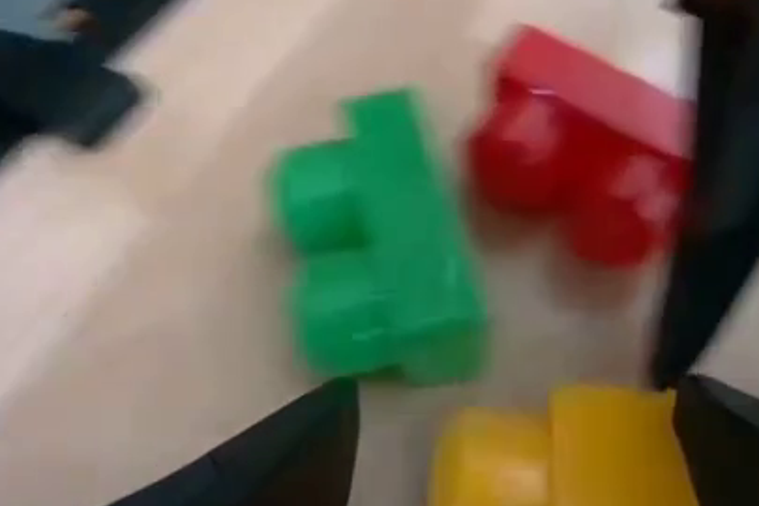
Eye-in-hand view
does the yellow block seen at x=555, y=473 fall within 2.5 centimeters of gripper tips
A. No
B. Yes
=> B. Yes
